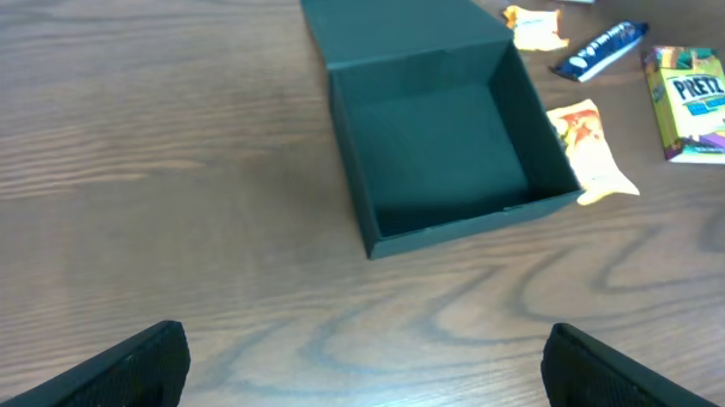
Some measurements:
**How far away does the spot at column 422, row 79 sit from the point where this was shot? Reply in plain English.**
That's 43.1 centimeters.

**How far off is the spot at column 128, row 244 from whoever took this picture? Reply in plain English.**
Depth: 39.3 centimeters.

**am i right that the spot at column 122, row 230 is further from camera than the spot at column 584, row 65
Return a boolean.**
false

